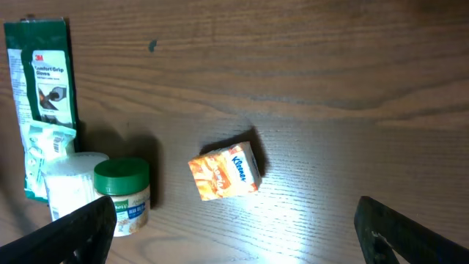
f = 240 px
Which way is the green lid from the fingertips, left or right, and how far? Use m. Left: 0.134 metres.
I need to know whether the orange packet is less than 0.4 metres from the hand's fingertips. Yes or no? Yes.
